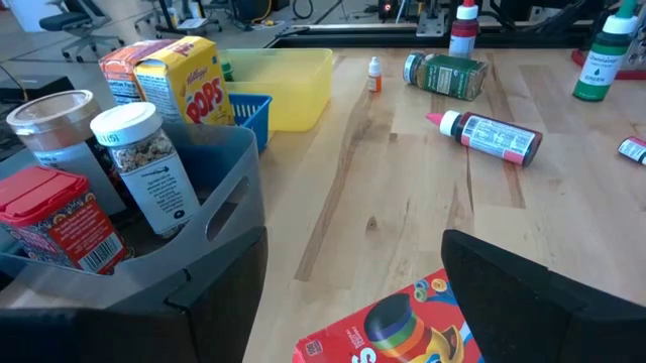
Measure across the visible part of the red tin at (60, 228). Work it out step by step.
Actual size ~ 6.5 cm
Opposite edges: (52, 263), (73, 173)
Size in the image = sqrt((73 - 52)**2 + (263 - 173)**2) = 92 px
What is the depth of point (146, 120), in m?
0.227
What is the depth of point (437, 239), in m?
0.263
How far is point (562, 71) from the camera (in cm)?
49.5
